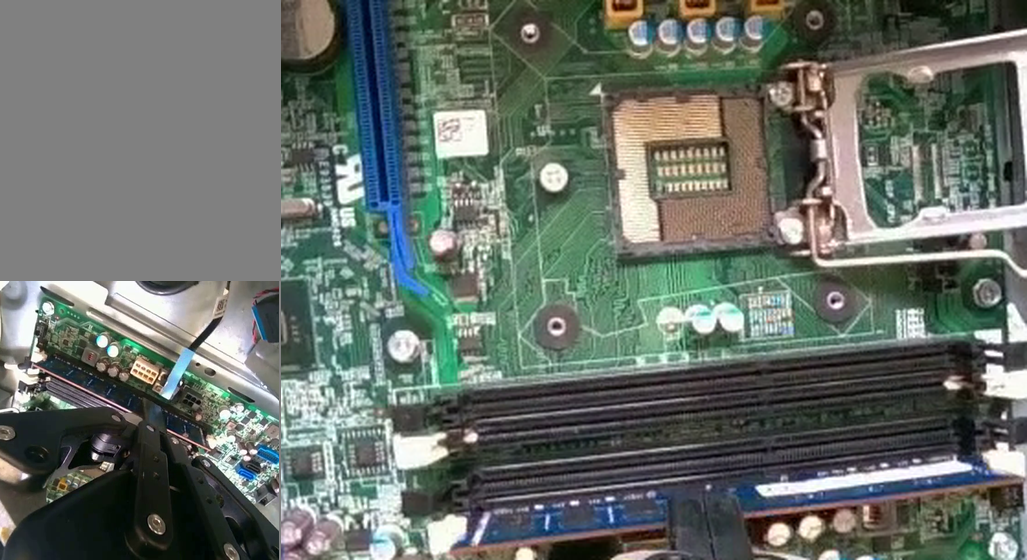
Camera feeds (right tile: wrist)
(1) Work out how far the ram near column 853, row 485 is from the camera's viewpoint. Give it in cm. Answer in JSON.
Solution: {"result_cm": 18.2}
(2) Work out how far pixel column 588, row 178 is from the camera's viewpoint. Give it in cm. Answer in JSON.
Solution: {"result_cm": 18.9}
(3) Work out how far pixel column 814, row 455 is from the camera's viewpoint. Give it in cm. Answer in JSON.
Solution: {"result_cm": 18.8}
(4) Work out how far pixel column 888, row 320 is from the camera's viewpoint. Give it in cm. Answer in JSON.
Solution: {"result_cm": 19.7}
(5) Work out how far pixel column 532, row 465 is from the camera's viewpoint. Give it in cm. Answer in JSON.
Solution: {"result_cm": 18.0}
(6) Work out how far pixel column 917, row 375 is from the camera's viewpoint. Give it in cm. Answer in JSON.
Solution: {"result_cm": 19.3}
